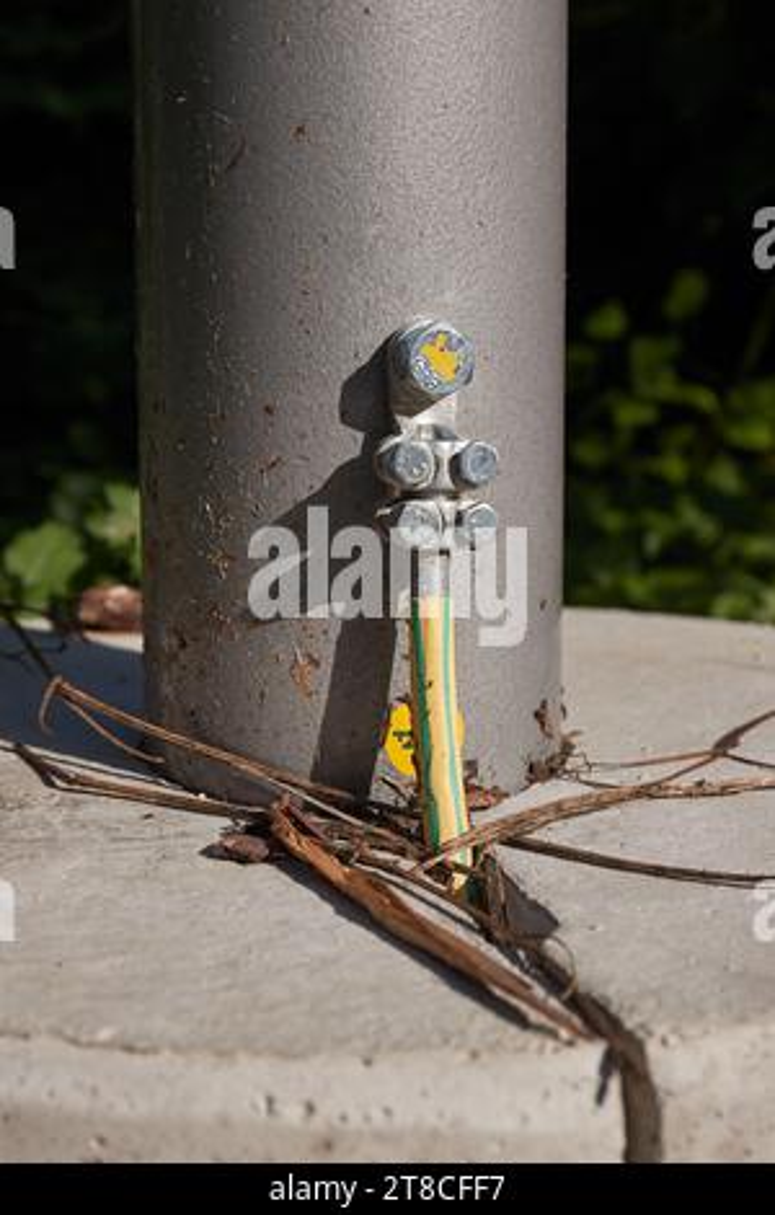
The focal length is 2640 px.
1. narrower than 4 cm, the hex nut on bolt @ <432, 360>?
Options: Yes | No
Yes
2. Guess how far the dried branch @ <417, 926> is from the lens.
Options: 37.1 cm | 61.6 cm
61.6 cm
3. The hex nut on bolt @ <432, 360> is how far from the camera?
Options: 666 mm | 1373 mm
666 mm
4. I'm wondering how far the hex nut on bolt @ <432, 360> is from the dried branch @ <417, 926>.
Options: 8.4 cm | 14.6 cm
14.6 cm
